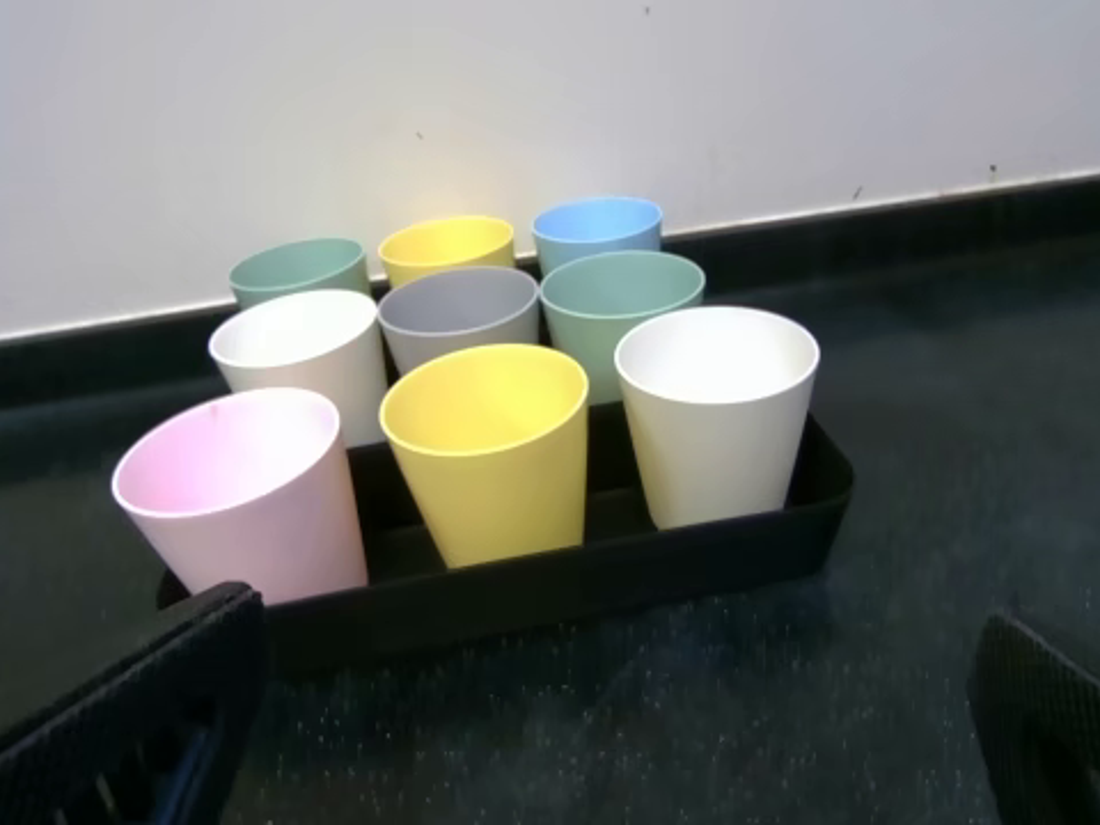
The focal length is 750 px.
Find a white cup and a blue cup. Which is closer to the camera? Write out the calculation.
White cup: at (716, 363), depth ~ 32.8 cm
Blue cup: at (613, 216), depth ~ 44.0 cm
Comparison: 32.8 < 44.0
Closer to the camera: white cup
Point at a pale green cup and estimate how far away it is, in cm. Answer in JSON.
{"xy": [613, 287], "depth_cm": 39.6}
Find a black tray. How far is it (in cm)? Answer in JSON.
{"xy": [425, 606], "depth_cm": 27.6}
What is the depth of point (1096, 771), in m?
0.065
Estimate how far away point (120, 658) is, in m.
0.084
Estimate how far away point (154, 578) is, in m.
0.345
